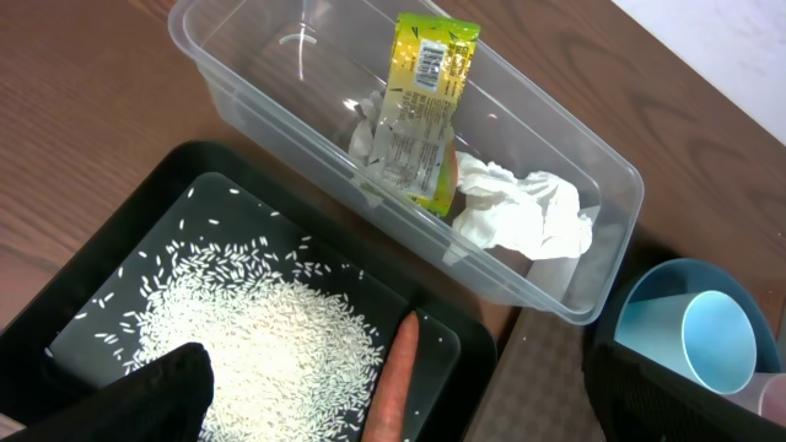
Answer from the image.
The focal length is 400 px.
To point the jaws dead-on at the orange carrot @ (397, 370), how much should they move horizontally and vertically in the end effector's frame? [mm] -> 1mm right / 154mm down
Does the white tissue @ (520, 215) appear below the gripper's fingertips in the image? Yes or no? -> No
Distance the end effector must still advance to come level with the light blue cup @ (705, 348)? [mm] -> 178mm
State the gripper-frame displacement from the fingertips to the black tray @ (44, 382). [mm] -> 215mm left / 123mm down / 103mm forward
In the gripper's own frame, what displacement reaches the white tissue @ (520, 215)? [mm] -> 95mm right / 58mm down / 206mm forward
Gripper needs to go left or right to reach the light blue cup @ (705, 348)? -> Right
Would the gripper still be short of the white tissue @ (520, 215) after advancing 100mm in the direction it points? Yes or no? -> Yes
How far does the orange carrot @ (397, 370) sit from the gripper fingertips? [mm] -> 211mm
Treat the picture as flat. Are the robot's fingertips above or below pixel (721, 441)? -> Above
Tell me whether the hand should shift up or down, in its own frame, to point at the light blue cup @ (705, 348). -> Down
